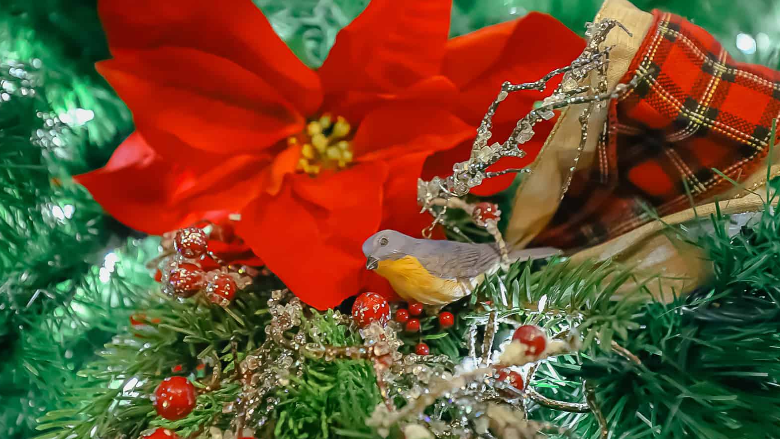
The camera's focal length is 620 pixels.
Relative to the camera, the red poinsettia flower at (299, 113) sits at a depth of 36 cm.
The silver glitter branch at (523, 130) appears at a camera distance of 28 cm.
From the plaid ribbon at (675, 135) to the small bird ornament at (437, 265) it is 13 cm.
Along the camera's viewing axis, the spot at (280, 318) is 30 cm out.
